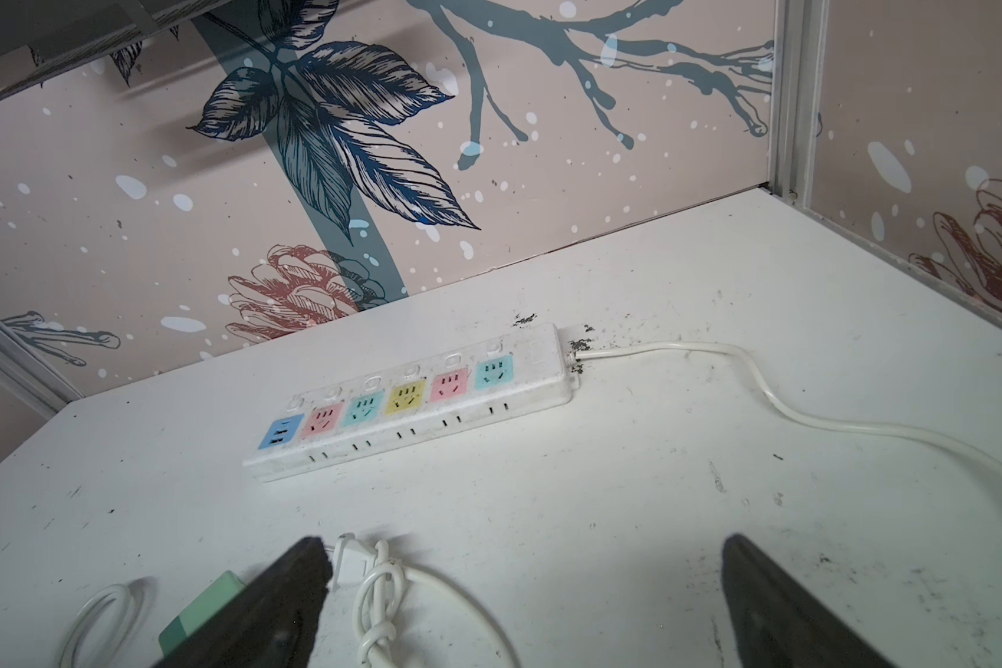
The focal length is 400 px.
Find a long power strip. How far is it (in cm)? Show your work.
Pixel: (491, 381)
Endpoints: (260, 442), (565, 360)
Size in pixels = sqrt((565 - 260)**2 + (442 - 360)**2) = 316 px
Actual size ~ 29.0 cm
Depth = focal length * actual size / size in pixels = 400 * 29.0 / 316 = 36.7 cm
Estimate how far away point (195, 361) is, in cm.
67.6
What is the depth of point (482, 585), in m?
0.243
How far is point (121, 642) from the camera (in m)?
0.284
